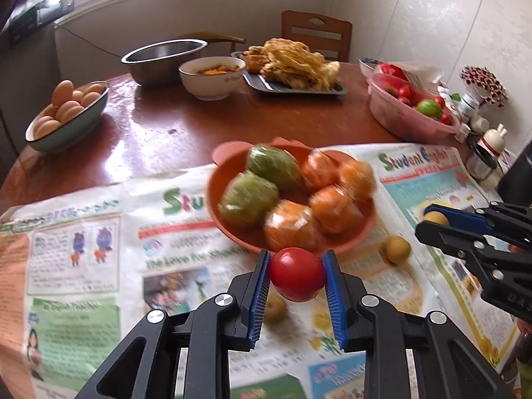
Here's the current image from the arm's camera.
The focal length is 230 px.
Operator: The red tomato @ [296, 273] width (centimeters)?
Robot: Approximately 2.9 cm
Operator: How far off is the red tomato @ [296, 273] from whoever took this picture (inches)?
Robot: Approximately 4.1 in
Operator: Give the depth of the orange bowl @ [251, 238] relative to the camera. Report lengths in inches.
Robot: Approximately 7.0 in
